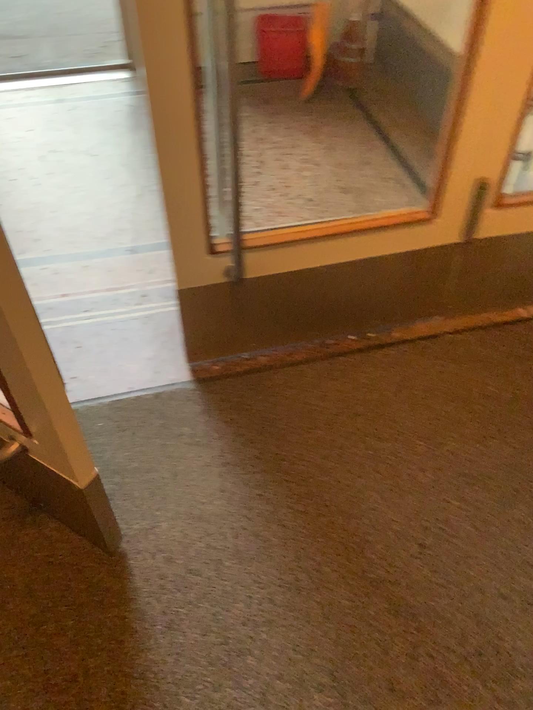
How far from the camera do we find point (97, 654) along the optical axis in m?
1.25

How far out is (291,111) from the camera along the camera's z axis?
3.10 metres

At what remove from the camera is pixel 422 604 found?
1321 millimetres

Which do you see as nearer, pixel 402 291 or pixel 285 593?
pixel 285 593

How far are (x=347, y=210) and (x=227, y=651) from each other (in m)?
1.75

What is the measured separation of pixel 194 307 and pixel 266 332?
279 millimetres

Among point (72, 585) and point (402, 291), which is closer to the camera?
point (72, 585)

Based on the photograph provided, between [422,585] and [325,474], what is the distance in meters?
0.35

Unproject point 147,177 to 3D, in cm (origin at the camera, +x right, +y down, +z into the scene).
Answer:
(-53, -76, 263)

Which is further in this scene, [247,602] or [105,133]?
[105,133]

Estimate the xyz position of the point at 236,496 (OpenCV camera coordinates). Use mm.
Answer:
(-75, 381, 1509)

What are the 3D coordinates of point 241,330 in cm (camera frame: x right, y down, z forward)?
(-7, -5, 181)

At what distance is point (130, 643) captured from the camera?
1.26 metres

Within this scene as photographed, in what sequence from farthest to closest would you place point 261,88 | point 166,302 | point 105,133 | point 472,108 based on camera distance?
point 261,88
point 105,133
point 166,302
point 472,108

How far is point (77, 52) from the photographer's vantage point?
3699 millimetres

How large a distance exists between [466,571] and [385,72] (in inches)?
105

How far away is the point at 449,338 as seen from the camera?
191cm

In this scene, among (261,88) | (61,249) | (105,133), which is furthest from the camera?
(261,88)

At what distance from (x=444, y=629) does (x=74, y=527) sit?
85cm

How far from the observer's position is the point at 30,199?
8.18 feet

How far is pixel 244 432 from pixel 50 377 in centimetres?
77

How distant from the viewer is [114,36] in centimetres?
361

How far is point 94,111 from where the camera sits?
122 inches
